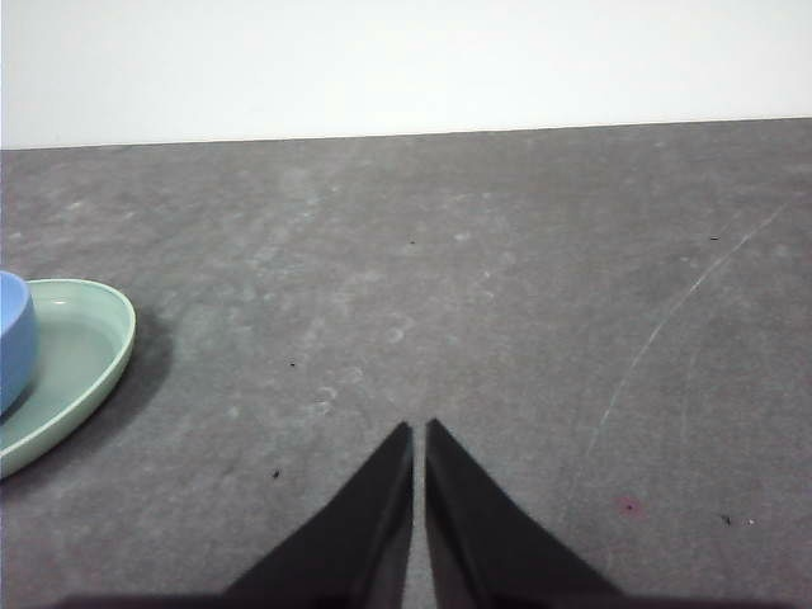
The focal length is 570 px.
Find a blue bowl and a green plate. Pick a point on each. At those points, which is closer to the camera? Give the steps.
Blue bowl: pixel (10, 344), depth ≈ 28.9 cm
Green plate: pixel (76, 368), depth ≈ 34.5 cm
Comparison: 28.9 < 34.5
Closer: blue bowl
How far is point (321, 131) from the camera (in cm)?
72.3
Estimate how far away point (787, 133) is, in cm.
59.9
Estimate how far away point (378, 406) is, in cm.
30.6
